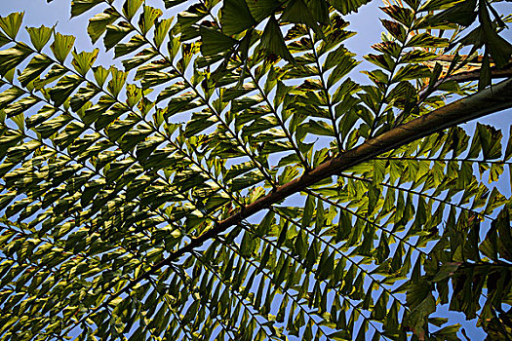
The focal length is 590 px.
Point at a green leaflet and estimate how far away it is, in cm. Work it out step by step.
Position in the image: (275, 40)
Edges: (266, 23), (288, 60)
Apparent size = √((288 − 266)² + (60 − 23)²) = 43 px
Real size ≈ 18.0 cm
Distance = focal length × real size / apparent size = 590 × 18.0 / 43 = 247.0 cm
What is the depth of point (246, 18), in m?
2.466
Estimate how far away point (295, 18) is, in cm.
229.9
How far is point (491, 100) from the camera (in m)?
3.031
